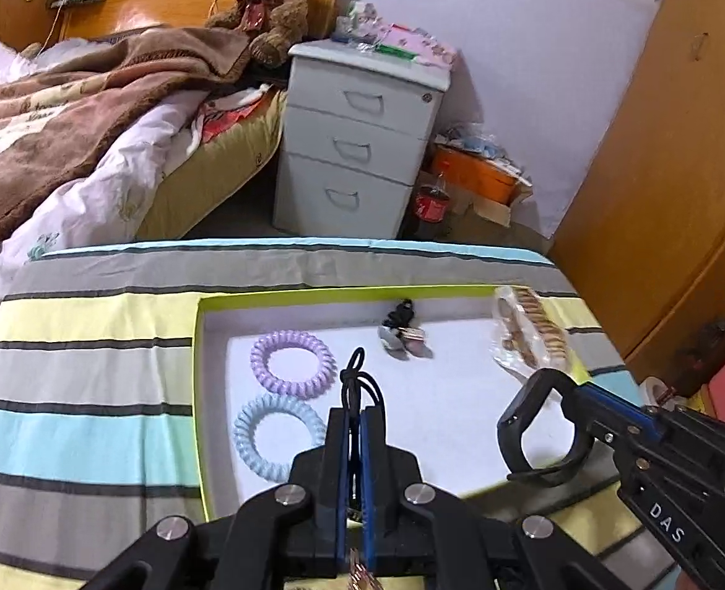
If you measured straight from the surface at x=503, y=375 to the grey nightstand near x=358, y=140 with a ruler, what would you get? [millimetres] 817
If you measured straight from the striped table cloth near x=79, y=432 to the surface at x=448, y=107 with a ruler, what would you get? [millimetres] 1392
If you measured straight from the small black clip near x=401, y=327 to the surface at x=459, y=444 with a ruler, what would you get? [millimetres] 92
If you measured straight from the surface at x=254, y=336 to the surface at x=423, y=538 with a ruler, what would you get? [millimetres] 211
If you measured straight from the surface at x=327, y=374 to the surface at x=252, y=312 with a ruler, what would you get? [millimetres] 65
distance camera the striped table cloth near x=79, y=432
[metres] 0.172
